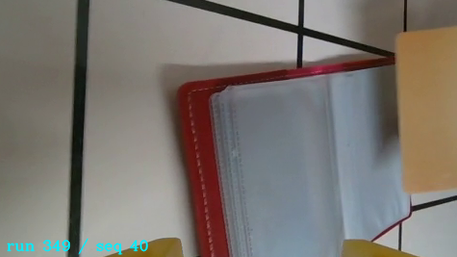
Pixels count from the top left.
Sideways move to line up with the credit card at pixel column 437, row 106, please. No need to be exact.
4 inches right
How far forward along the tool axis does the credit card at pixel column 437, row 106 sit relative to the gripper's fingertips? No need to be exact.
about 4 inches
